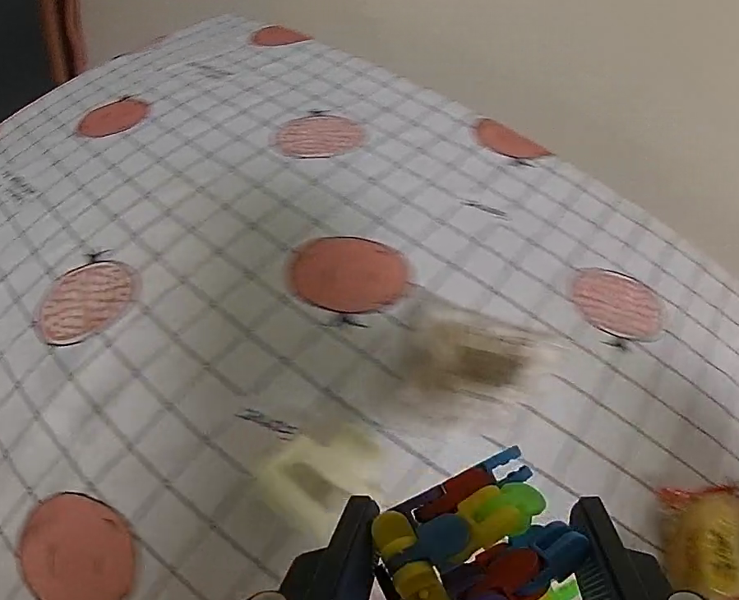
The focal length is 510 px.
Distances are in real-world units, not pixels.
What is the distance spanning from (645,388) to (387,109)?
1.009 feet

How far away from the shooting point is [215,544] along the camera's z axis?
0.656 feet

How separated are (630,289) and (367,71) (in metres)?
0.32

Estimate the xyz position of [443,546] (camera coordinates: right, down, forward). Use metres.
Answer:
(0.013, 0.047, 0.088)

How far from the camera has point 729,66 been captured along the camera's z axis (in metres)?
0.30

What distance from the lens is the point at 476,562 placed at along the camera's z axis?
0.09m

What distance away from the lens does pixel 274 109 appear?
410mm

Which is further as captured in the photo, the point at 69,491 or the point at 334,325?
the point at 334,325

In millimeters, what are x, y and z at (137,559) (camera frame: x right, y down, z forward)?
(-112, 110, 191)

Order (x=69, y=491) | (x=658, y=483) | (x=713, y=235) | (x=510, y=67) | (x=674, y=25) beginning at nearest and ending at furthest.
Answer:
1. (x=69, y=491)
2. (x=658, y=483)
3. (x=674, y=25)
4. (x=713, y=235)
5. (x=510, y=67)

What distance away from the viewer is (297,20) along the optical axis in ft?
1.76

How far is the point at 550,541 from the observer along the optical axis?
0.09m

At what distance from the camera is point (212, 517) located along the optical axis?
0.21 metres

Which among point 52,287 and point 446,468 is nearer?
point 446,468

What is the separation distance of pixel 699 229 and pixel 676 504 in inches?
10.73

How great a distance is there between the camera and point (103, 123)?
394mm

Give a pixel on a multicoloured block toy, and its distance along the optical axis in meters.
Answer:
(465,564), 0.089 meters

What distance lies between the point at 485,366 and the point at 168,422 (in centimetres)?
15.9

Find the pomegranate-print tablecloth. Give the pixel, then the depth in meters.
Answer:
(145, 227), 0.315 meters
